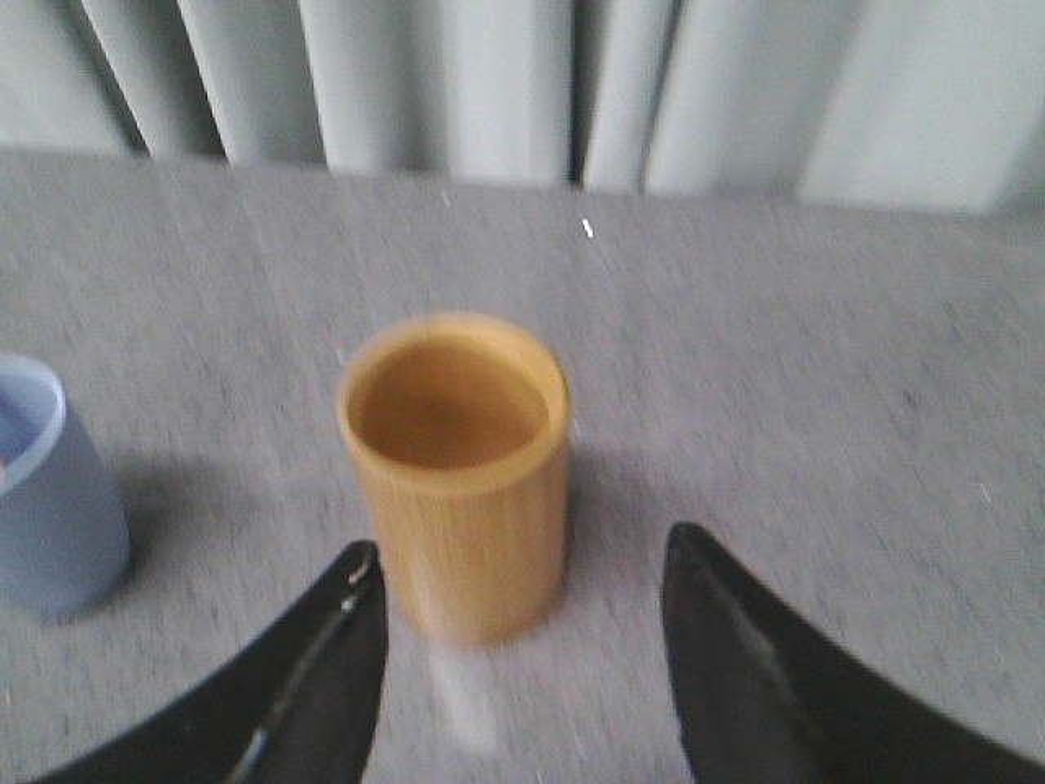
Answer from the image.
Q1. A box must be placed so both the blue cup and the bamboo cylinder seen at (454, 399) are to its right in the image. Which one should it sit just beside, the blue cup or the bamboo cylinder seen at (454, 399)?
A1. the blue cup

Q2. Were the blue cup exchanged with an item placed at the very middle of the picture, in which direction, left or right, would the item be carried?
A2. left

